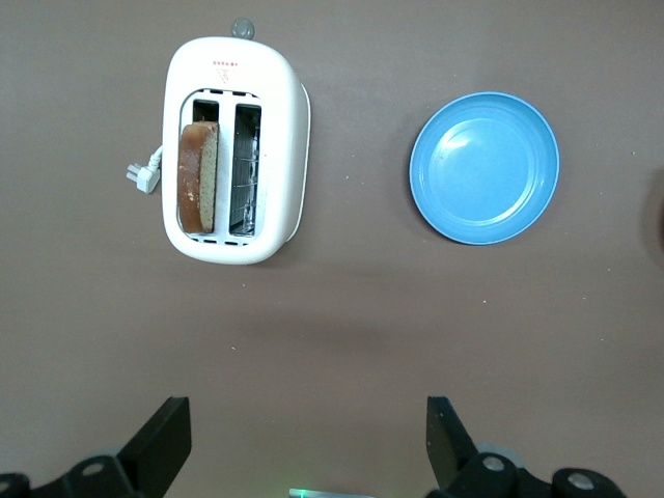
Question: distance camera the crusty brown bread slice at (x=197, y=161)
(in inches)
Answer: 13.6

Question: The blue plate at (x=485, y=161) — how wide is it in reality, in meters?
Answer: 0.197

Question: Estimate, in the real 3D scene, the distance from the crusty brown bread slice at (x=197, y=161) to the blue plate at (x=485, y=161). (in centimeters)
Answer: 37.9

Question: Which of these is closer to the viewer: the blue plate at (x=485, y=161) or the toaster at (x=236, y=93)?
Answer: toaster

